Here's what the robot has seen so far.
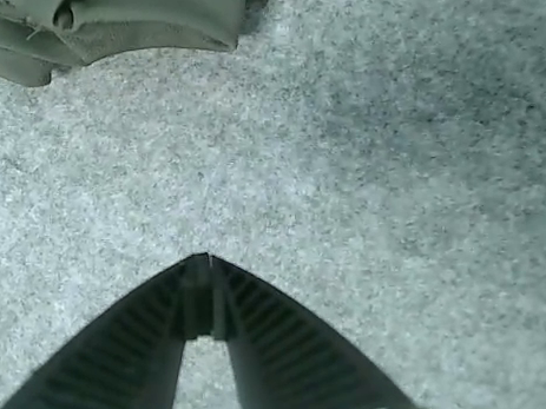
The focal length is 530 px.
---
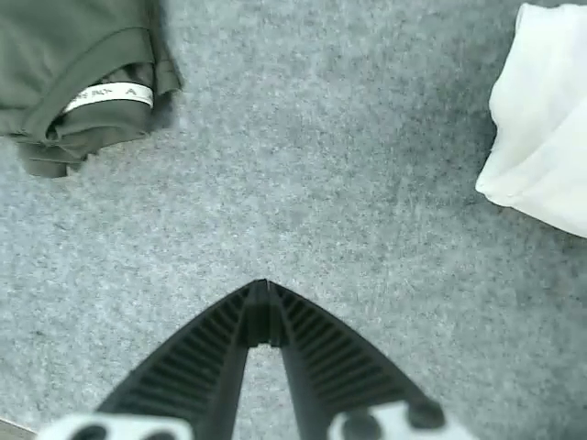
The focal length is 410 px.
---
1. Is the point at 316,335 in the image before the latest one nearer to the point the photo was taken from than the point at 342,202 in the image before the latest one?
Yes.
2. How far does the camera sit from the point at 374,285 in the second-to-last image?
205 mm.
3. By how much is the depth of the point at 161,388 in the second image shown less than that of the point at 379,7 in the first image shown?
94 mm.
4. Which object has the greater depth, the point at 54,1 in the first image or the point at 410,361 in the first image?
The point at 410,361 in the first image.
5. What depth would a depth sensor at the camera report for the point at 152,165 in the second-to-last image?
199 mm.
